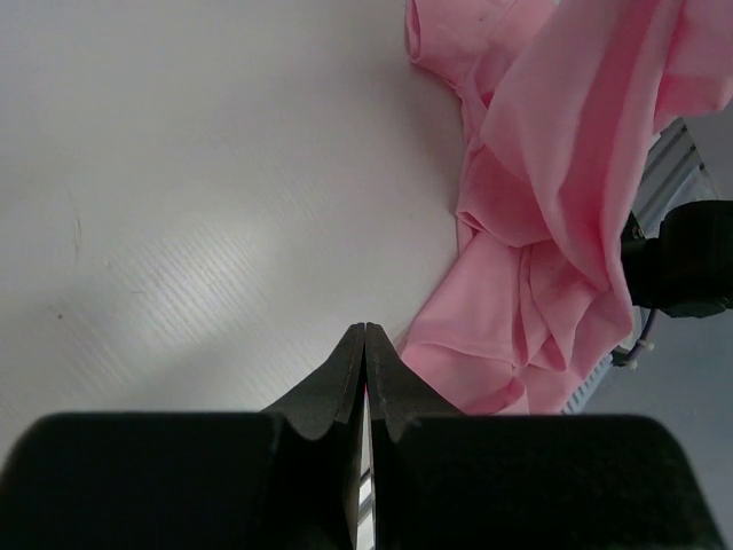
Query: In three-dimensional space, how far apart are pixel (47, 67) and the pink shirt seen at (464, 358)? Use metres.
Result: Looks like 0.333m.
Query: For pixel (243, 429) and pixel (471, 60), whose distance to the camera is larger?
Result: Pixel (471, 60), it's more distant.
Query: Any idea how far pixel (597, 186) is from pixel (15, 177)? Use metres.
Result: They're about 0.348m apart.
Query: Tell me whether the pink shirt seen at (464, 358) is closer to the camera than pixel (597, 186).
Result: No
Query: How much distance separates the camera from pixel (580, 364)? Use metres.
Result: Approximately 0.403m.
